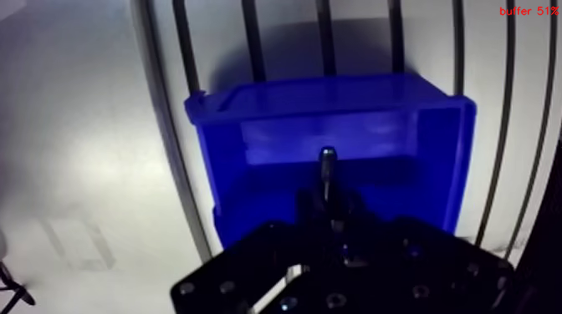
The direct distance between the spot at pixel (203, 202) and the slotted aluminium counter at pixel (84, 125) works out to 13 centimeters.
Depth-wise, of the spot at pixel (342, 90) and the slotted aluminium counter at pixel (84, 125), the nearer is the spot at pixel (342, 90).
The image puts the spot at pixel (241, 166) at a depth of 25 centimeters.
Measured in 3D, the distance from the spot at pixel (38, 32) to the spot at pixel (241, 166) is 22 centimeters.
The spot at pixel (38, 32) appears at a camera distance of 21 centimeters.
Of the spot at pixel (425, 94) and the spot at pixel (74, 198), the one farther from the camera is the spot at pixel (74, 198).
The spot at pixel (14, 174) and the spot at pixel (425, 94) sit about 40 centimeters from each other.
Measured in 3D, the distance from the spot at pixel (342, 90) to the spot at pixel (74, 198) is 27 centimeters.
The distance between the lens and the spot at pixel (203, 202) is 28 centimeters.
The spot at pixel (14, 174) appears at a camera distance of 28 centimeters.
